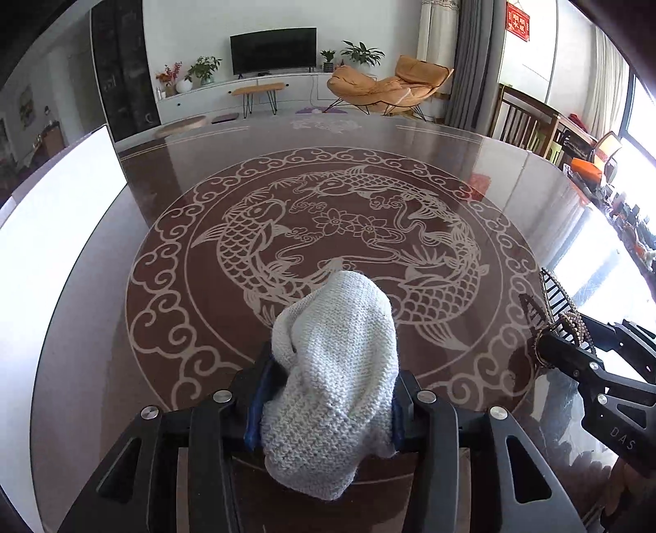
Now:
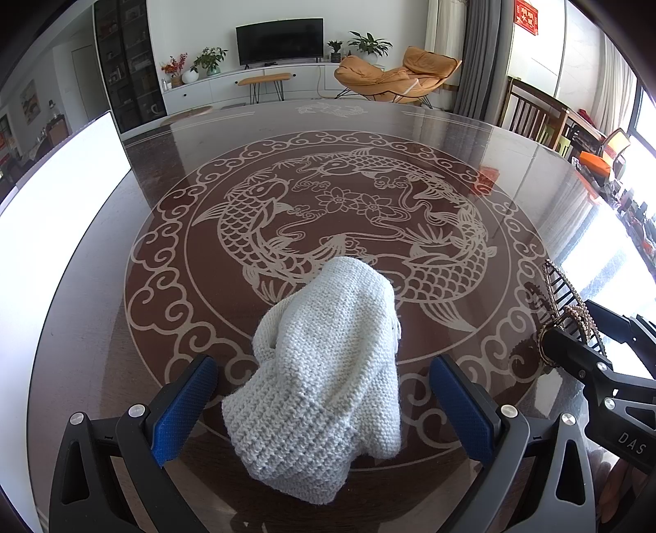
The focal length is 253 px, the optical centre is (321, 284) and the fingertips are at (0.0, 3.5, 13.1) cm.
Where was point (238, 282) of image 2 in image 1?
[239, 306]
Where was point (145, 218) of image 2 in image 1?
[143, 238]
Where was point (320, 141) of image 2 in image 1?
[316, 159]
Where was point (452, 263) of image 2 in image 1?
[446, 284]
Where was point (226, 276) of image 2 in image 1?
[228, 300]
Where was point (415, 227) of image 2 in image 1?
[410, 248]
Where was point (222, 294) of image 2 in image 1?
[224, 319]
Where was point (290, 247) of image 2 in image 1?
[289, 271]
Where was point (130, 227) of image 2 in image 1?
[128, 246]
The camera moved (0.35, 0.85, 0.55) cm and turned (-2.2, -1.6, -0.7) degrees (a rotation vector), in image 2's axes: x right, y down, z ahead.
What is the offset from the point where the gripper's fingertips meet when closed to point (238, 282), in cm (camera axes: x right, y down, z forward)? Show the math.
In image 1: (239, 306)
Lens distortion: too large to triangulate
Depth by eye ≈ 14.2 cm
Right of the camera = (x - centre x) × depth / focal length = (238 - 321) × 14.2 / 253 = -4.7 cm
Down from the camera = (y - centre y) × depth / focal length = (282 - 284) × 14.2 / 253 = -0.1 cm
From the fingertips = (right, down, depth) - fingertips = (-4.7, -0.1, 14.2) - (0.0, 3.5, 13.1) = (-4.7, -3.6, 1.1) cm
Between the fingers? no
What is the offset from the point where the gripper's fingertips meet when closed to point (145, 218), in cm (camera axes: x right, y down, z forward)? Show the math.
In image 1: (143, 238)
Lens distortion: too large to triangulate
Depth by eye ≈ 18.3 cm
Right of the camera ≈ -15.9 cm
Down from the camera ≈ -6.0 cm
From the fingertips = (right, down, depth) - fingertips = (-15.9, -6.0, 18.3) - (0.0, 3.5, 13.1) = (-15.9, -9.5, 5.2) cm
Between the fingers? no
